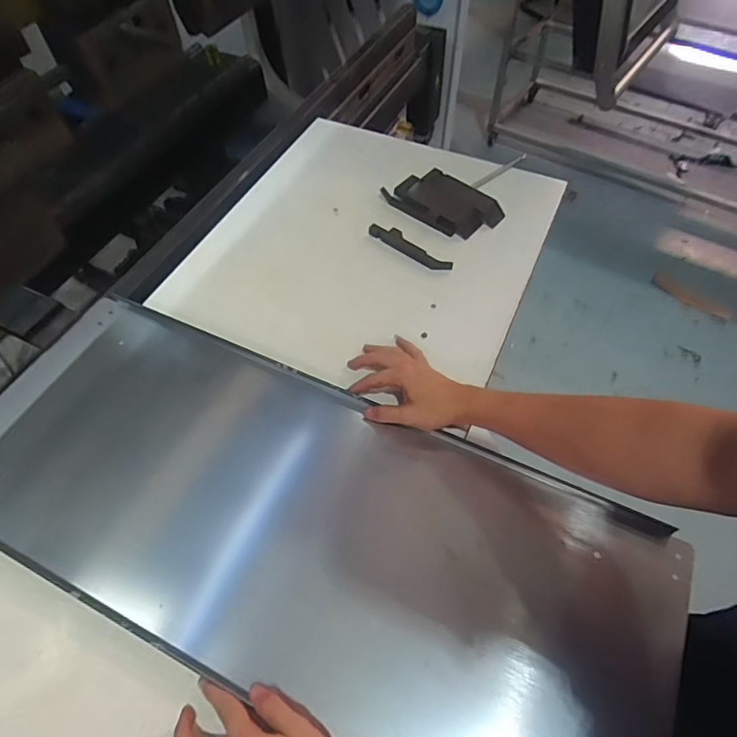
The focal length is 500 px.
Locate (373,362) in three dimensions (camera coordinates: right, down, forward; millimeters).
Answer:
(6, -7, 635)

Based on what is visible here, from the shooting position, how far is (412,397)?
22.76 inches

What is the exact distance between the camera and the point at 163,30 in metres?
0.631

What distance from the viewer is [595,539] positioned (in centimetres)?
53.3

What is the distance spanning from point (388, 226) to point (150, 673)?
66.6 centimetres

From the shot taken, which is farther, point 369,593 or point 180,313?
point 180,313

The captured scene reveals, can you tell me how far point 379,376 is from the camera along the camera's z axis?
61.1 cm

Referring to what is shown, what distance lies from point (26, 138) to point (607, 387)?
68.66 inches

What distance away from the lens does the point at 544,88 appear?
7.921 ft

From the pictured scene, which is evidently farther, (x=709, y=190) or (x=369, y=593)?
(x=709, y=190)

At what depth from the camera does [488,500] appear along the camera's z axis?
56.5 centimetres

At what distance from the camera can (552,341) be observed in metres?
1.795

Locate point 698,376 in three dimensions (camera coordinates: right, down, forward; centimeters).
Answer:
(112.4, 2.9, 169.5)

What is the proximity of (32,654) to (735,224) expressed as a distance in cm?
249.8

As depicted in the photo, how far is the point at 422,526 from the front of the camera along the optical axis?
1.793 ft

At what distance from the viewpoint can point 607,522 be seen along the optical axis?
543 millimetres

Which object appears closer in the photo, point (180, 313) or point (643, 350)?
point (180, 313)

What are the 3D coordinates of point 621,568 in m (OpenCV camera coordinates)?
(0.263, 0.208, 0.517)

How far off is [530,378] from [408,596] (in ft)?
4.481

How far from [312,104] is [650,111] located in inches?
76.98

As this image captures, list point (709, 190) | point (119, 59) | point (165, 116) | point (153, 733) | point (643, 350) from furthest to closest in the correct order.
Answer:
point (709, 190), point (643, 350), point (165, 116), point (119, 59), point (153, 733)

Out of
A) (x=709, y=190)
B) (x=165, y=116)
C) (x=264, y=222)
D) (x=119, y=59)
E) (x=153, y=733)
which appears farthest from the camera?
(x=709, y=190)

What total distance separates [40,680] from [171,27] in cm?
75.4
